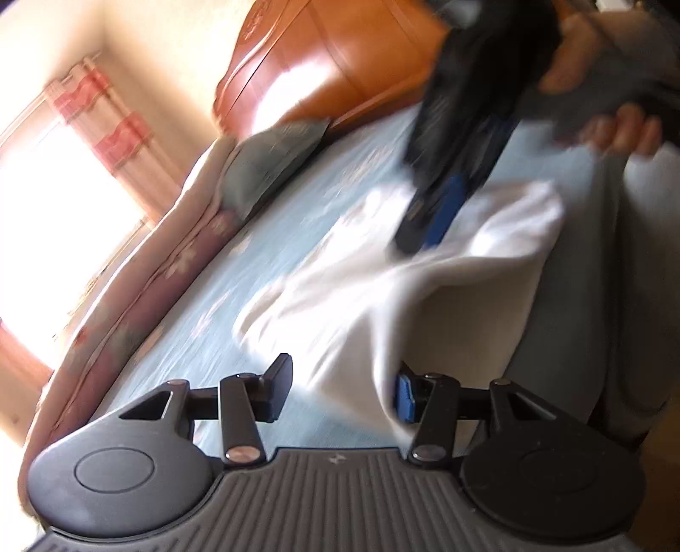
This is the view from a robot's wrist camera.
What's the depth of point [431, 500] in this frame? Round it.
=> Roughly 5 cm.
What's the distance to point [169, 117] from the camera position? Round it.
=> Around 215 cm.
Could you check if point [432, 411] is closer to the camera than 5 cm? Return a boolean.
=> False
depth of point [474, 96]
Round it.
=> It's about 11 cm away.
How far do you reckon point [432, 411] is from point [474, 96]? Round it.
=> Looks like 13 cm.
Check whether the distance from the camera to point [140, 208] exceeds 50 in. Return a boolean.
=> True
